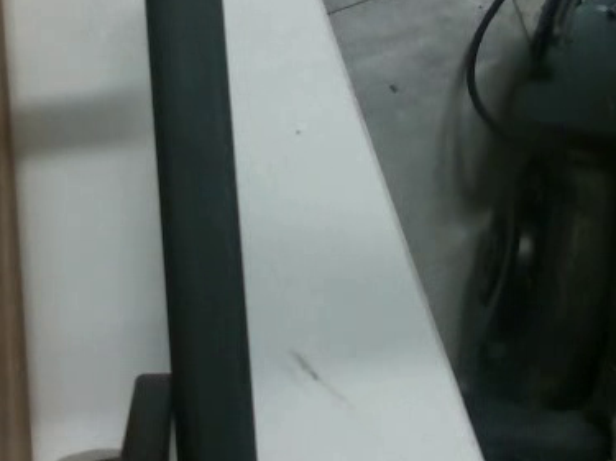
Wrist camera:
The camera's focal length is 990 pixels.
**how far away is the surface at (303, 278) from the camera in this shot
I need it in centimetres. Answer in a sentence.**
The camera sees the surface at (303, 278) at a depth of 25 centimetres.

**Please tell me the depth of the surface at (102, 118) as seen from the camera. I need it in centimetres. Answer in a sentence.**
The z-distance from the camera to the surface at (102, 118) is 25 centimetres.

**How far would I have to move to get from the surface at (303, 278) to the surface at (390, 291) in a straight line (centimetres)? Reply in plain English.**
Straight-line distance, the surface at (303, 278) to the surface at (390, 291): 2 centimetres.

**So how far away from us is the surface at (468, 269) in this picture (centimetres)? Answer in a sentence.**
The surface at (468, 269) appears at a camera distance of 78 centimetres.

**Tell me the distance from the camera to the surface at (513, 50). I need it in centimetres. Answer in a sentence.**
The picture puts the surface at (513, 50) at a depth of 79 centimetres.

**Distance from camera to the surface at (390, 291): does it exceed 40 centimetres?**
no

